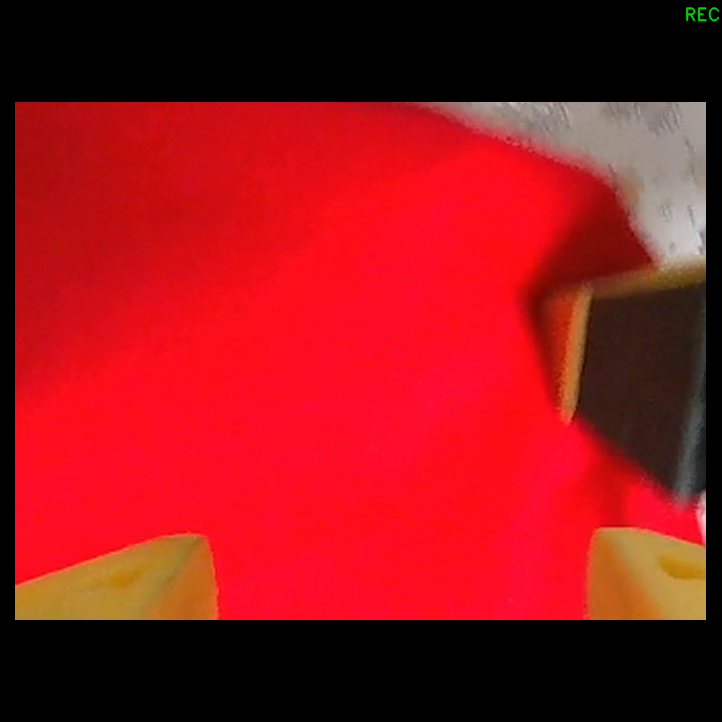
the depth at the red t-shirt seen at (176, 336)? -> About 19.2 centimeters.
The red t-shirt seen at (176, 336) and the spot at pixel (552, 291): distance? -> About 11.6 centimeters.
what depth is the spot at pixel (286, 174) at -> About 20.5 centimeters.
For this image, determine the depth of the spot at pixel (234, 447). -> About 20.0 centimeters.
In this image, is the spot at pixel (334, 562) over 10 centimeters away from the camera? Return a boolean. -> True
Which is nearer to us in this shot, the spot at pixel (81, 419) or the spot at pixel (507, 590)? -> The spot at pixel (81, 419).
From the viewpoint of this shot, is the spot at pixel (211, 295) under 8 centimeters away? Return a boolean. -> False
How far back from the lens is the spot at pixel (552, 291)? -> About 24.4 centimeters.
